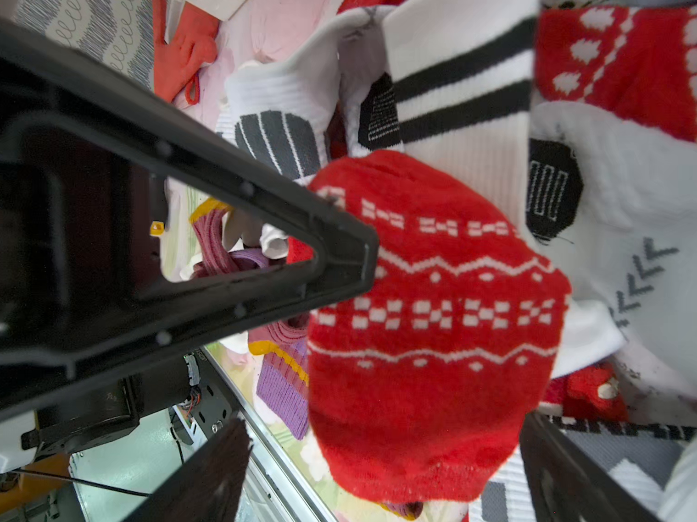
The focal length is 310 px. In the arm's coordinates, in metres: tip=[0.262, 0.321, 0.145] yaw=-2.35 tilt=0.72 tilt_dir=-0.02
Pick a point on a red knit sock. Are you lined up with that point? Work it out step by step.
Red knit sock: pixel (430, 322)
Spot straight below the gripper: (385, 431)
Offset right in the image ≈ 0.013 m
Offset up in the image ≈ 0.032 m
Image right, in the arm's axes = (cos(yaw), sin(yaw)) = (cos(-2.35), sin(-2.35)) = (-0.703, -0.711)
Image up, in the arm's axes = (-sin(yaw), cos(yaw)) = (0.711, -0.703)
Move = offset right * image right + offset up * image up = 0.013 * (-0.703, -0.711) + 0.032 * (0.711, -0.703) = (0.014, -0.032) m
Target = tip + move = (0.262, 0.321) + (0.014, -0.032) = (0.276, 0.289) m
Length of the move = sqrt(0.014^2 + (-0.032)^2) = 0.035 m
Lined up (within 0.02 m)? 0.035 >= 0.02, so no
